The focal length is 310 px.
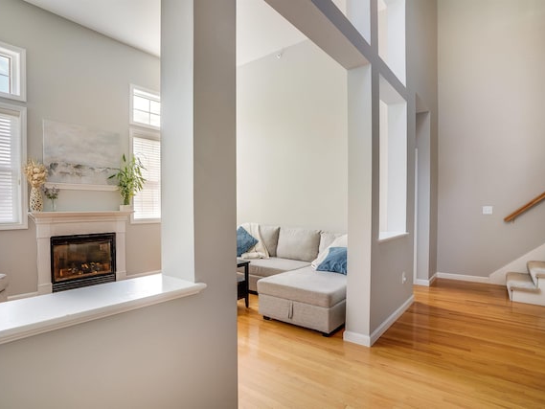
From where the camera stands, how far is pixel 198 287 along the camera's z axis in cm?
123

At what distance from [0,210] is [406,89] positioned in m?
4.98

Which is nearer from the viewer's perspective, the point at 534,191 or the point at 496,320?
the point at 496,320

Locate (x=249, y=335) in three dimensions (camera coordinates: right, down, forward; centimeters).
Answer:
(-22, 124, 289)

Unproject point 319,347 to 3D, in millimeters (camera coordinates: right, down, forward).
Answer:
(402, 1231, 2651)

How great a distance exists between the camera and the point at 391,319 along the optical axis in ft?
10.3

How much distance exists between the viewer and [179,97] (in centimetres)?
127

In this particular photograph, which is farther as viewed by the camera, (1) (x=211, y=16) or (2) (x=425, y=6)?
(2) (x=425, y=6)

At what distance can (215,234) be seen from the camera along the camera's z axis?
4.38ft

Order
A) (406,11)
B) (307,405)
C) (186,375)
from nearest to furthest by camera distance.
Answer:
1. (186,375)
2. (307,405)
3. (406,11)

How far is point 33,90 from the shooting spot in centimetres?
385

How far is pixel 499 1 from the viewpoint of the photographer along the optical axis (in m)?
4.47

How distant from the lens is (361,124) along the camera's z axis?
2.70m

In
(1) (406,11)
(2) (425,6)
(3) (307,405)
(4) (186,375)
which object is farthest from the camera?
(2) (425,6)

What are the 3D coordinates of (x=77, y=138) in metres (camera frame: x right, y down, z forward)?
(-2.78, -0.94, 4.28)

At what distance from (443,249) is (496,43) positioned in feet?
10.3

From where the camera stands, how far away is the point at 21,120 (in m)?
3.74

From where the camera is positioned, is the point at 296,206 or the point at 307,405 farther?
the point at 296,206

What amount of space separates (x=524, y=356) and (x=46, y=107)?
5773mm

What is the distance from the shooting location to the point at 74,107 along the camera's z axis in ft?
14.0

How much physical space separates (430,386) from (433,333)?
97cm

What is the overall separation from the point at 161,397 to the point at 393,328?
255cm

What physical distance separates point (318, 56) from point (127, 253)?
14.1 feet
